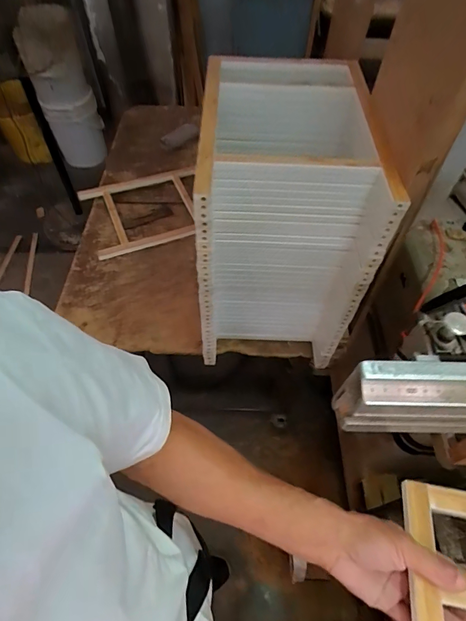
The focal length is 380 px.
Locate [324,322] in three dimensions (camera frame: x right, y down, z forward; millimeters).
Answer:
(210, 29, 867)

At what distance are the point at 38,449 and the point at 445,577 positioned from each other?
380mm

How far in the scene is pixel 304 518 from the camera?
38.4cm

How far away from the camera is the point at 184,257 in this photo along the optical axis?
3.657 ft

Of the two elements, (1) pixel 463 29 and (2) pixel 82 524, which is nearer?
(2) pixel 82 524

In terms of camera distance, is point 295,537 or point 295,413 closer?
point 295,537

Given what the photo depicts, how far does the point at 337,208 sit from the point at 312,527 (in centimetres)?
44.6

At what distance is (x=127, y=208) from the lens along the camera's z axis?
1.291 m

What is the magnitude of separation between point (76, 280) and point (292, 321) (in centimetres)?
62.3

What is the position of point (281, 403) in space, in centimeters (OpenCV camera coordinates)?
(19.3, 36.7, 148.5)

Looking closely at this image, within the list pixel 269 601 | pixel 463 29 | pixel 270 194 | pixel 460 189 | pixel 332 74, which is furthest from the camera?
pixel 269 601

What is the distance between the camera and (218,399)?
151.6 centimetres

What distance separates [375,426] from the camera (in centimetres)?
31.8

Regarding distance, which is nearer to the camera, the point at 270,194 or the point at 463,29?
the point at 463,29

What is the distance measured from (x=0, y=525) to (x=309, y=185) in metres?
0.538

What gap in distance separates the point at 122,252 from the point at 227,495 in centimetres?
89.2

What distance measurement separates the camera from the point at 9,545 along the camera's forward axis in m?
0.164

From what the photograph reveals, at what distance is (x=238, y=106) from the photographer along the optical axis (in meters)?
0.719

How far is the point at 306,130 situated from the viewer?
28.99 inches

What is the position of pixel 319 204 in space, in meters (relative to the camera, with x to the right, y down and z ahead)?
(0.136, -0.168, 0.595)

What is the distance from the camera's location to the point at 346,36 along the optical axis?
759mm

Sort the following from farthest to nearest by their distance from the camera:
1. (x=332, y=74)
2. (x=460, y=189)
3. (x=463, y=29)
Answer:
(x=460, y=189), (x=332, y=74), (x=463, y=29)

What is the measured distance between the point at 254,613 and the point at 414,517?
115.8cm
